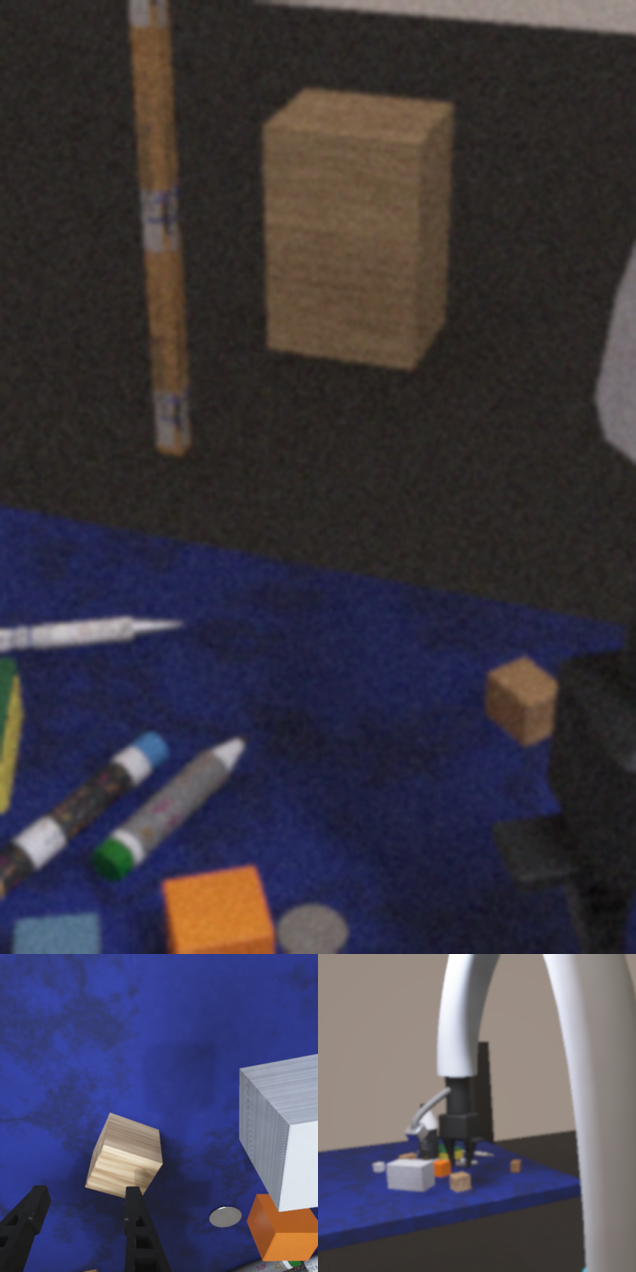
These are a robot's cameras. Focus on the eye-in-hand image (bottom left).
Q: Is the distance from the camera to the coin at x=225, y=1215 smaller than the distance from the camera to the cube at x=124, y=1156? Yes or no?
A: no
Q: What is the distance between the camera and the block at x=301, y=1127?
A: 94 mm
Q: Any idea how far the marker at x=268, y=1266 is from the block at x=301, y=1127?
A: 193 mm
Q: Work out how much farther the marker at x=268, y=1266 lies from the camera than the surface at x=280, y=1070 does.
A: 100 mm
